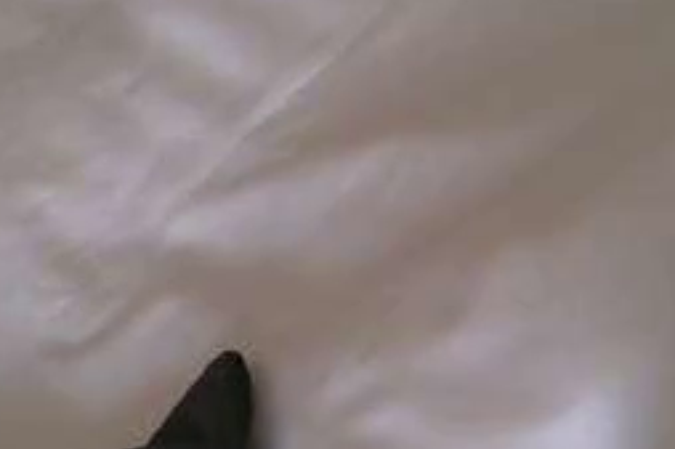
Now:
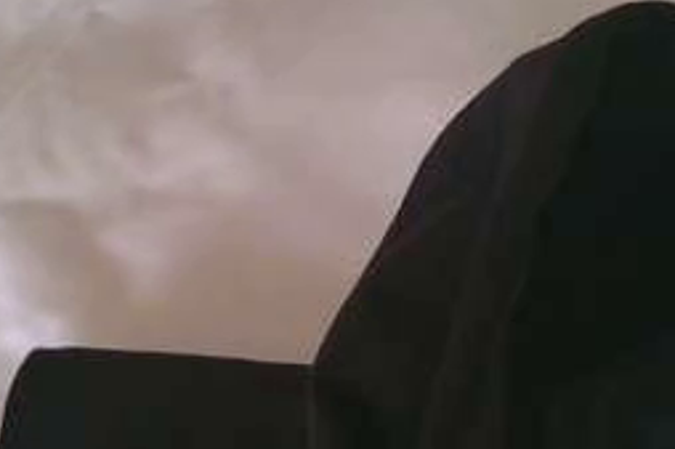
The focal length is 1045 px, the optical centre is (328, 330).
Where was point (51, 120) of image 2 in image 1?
out of view
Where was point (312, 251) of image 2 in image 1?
out of view
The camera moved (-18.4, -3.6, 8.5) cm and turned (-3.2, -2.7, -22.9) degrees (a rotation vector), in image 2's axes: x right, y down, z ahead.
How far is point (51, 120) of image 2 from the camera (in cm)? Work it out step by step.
Match in image 1: out of view, so can't triangulate
Depth by eye: about 55.0 cm
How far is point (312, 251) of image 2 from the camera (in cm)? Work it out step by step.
Match in image 1: out of view, so can't triangulate
Depth by eye: about 41.1 cm
